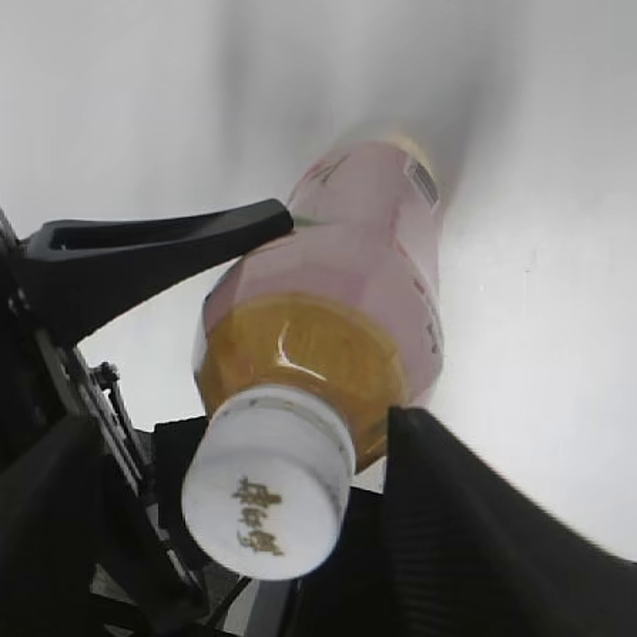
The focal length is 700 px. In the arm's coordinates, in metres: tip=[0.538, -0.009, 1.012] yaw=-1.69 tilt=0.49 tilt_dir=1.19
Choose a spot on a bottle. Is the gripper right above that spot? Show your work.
Bottle: pixel (319, 331)
Spot straight below the gripper: (271, 435)
Offset right in the image ≈ -0.005 m, after correcting for the viewing angle (in raw pixels, the point is right of the landing spot)
Offset up in the image ≈ 0.008 m
Image right, in the arm's axes = (cos(yaw), sin(yaw)) = (cos(-1.69), sin(-1.69)) = (-0.119, -0.993)
Image up, in the arm's axes = (-sin(yaw), cos(yaw)) = (0.993, -0.119)
Move = offset right * image right + offset up * image up = -0.005 * (-0.119, -0.993) + 0.008 * (0.993, -0.119) = (0.009, 0.004) m
Goal = tip + move = (0.538, -0.009) + (0.009, 0.004) = (0.547, -0.005) m
Distance to move = sqrt(0.009^2 + 0.004^2) = 0.010 m
Lined up (within 0.02 m)? 0.010 < 0.02, so yes
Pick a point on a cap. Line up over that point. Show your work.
Cap: pixel (265, 490)
Spot straight below the gripper: (271, 435)
Offset right in the image ≈ 0.001 m
Offset up in the image ≈ -0.009 m
Image right, in the arm's axes = (cos(yaw), sin(yaw)) = (cos(-1.69), sin(-1.69)) = (-0.119, -0.993)
Image up, in the arm's axes = (-sin(yaw), cos(yaw)) = (0.993, -0.119)
Move = offset right * image right + offset up * image up = 0.001 * (-0.119, -0.993) + (-0.009) * (0.993, -0.119) = (-0.009, 0.000) m
Goal = tip + move = (0.538, -0.009) + (-0.009, 0.000) = (0.529, -0.009) m
Distance to move = sqrt((-0.009)^2 + 0.000^2) = 0.009 m
Lined up to begin with (within 0.02 m)? 0.009 < 0.02, so yes
